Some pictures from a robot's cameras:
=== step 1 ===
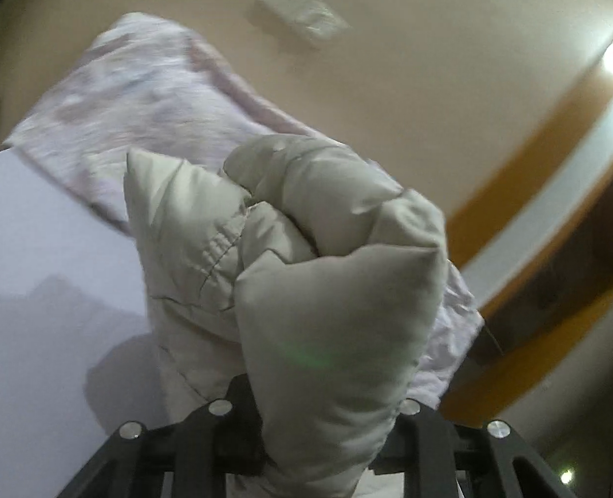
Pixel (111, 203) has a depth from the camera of 36.4 cm.
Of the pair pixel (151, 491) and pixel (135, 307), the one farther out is pixel (135, 307).
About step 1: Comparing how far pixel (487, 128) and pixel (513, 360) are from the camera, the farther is pixel (513, 360).
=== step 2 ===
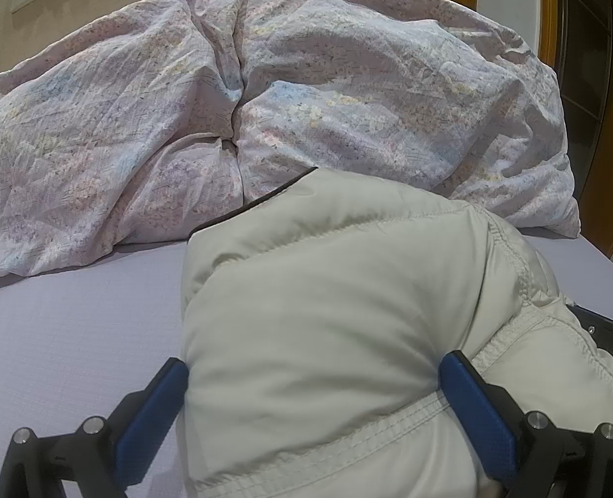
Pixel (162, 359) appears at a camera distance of 16.1 cm.
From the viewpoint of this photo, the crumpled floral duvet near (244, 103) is 32.3 cm away.
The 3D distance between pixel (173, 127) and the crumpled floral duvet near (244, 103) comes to 8.9 cm.
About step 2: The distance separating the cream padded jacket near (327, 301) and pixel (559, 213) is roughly 47.4 cm.
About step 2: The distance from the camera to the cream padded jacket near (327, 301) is 10.1 cm.
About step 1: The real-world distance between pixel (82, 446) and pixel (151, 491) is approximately 19.0 cm.
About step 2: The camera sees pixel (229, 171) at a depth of 31.7 cm.
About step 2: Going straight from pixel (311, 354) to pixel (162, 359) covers 11.7 cm.
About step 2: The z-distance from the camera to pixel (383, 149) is 31.3 cm.
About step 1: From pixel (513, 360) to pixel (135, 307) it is 189.0 cm.
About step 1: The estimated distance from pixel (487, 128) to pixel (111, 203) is 81.2 cm.
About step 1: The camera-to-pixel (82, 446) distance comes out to 14.9 cm.
